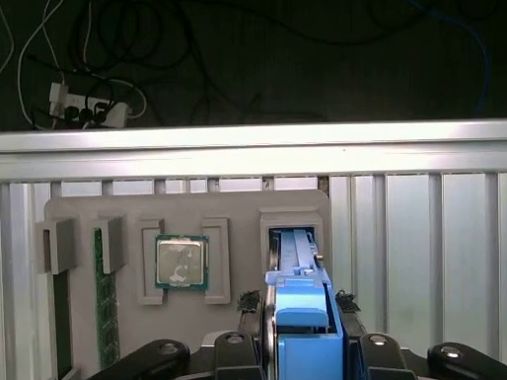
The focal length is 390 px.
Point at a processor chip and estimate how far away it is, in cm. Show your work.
Location: (180, 255)
Edges: (181, 236), (181, 288)
Apparent size = 288 - 236 = 52 px
Physical size ≈ 3.6 cm
Distance from the camera = focal length × physical size / apparent size = 390 × 3.6 / 52 = 27.0 cm
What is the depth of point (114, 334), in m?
0.276
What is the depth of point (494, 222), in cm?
27.6
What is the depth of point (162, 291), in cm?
27.0
